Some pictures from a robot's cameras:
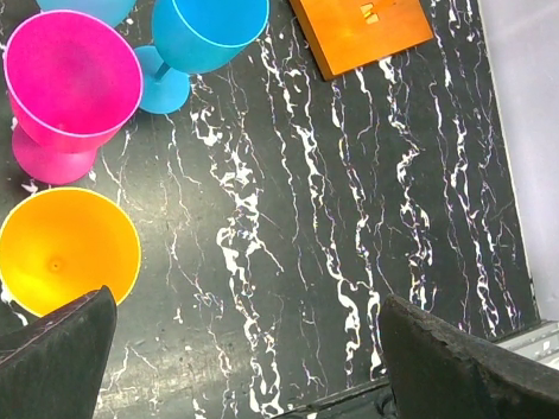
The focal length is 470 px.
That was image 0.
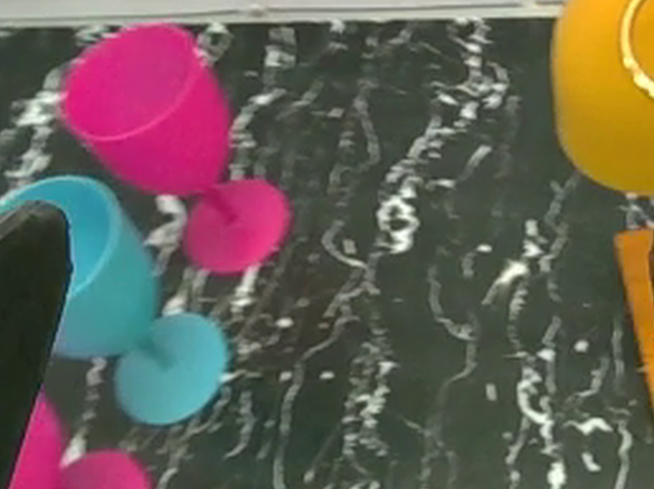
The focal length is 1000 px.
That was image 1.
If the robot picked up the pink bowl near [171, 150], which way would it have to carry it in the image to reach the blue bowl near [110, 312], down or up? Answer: down
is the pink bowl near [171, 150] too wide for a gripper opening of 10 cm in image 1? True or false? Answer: false
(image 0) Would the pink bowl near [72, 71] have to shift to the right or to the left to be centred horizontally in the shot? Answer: right
